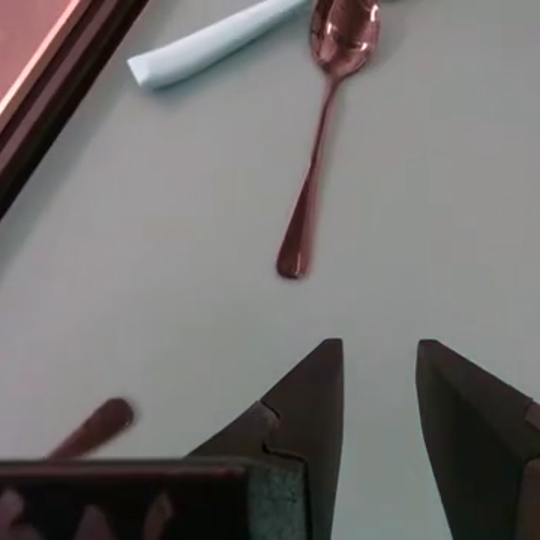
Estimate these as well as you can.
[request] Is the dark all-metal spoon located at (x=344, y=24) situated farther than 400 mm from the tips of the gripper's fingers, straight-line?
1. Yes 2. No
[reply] 2. No
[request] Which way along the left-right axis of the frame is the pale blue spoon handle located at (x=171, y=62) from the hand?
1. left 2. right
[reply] 1. left
